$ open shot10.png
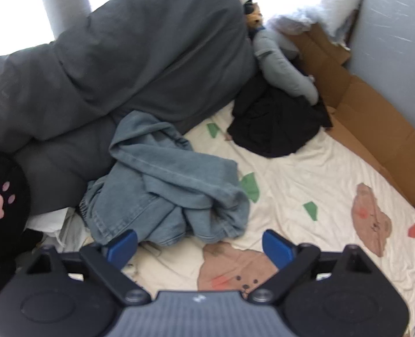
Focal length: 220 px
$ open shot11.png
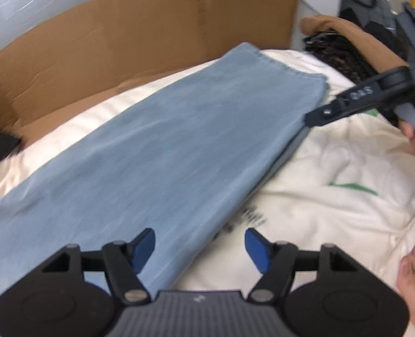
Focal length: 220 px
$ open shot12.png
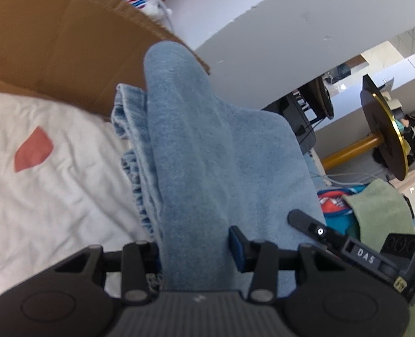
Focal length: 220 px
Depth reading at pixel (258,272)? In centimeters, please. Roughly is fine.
7 centimetres
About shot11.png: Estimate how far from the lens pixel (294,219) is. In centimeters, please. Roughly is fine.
20 centimetres
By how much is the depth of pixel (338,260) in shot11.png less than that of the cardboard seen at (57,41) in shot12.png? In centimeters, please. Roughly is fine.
15 centimetres
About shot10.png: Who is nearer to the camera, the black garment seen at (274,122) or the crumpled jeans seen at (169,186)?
the crumpled jeans
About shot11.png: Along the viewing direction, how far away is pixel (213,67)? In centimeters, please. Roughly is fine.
37 centimetres
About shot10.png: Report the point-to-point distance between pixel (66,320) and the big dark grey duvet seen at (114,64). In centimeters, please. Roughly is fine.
45 centimetres
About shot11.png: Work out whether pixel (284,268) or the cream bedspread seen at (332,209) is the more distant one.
the cream bedspread seen at (332,209)
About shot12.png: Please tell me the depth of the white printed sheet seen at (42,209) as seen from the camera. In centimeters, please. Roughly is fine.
21 centimetres
